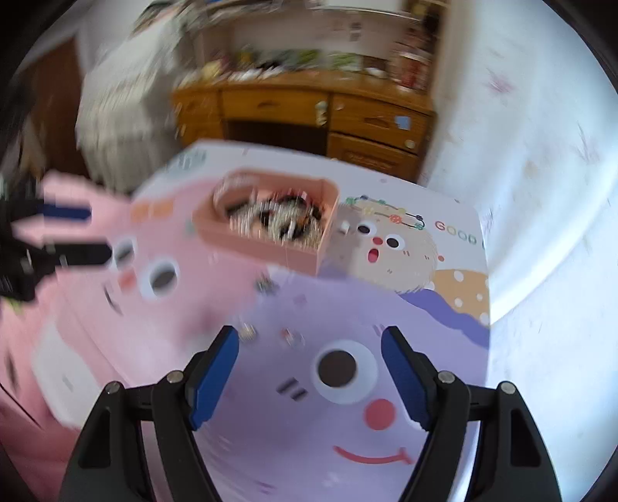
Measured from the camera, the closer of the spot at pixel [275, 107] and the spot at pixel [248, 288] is the spot at pixel [248, 288].
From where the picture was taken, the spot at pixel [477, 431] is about 168 millimeters away.
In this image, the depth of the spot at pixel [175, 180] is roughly 407 millimeters.
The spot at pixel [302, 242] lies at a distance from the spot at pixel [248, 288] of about 90 millimeters.
